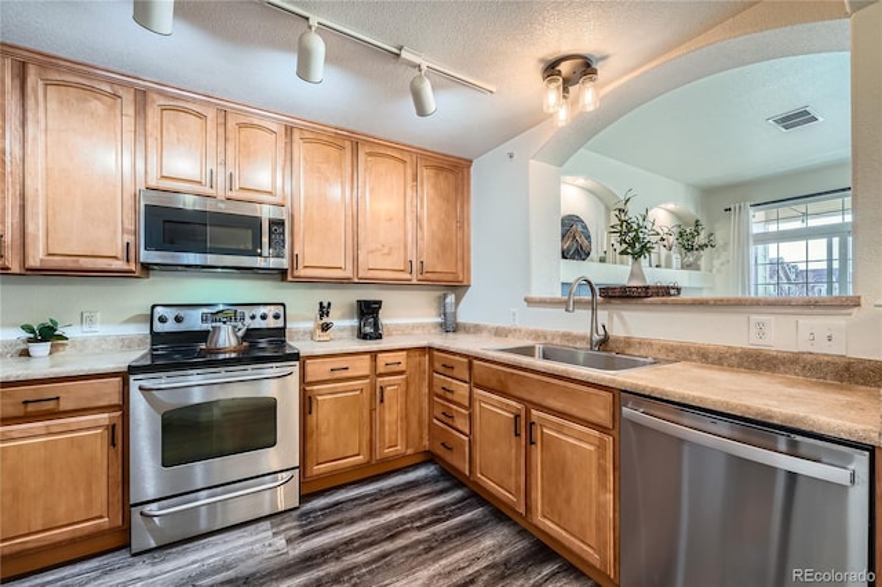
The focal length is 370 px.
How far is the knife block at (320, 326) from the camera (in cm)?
267.4
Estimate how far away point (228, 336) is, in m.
2.148
